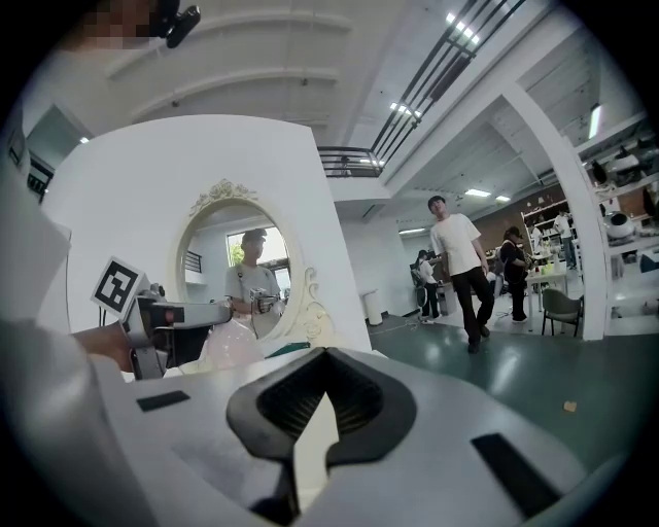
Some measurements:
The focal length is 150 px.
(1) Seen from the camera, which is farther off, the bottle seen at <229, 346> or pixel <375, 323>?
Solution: pixel <375, 323>
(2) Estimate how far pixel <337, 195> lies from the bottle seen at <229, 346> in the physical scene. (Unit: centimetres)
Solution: 235 centimetres
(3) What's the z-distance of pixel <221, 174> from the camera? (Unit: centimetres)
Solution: 53 centimetres
